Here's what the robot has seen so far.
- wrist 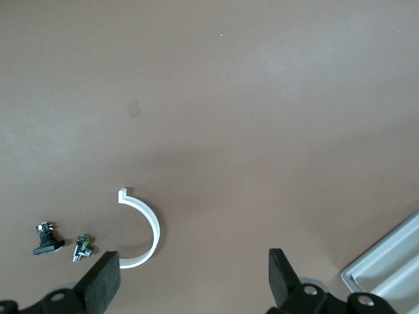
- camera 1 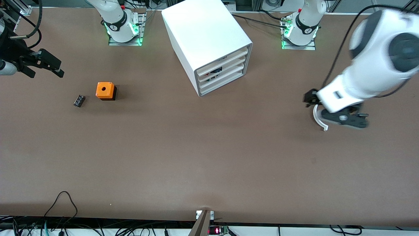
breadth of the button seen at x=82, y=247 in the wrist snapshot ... 0.04 m
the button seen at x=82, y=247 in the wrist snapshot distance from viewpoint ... 0.55 m
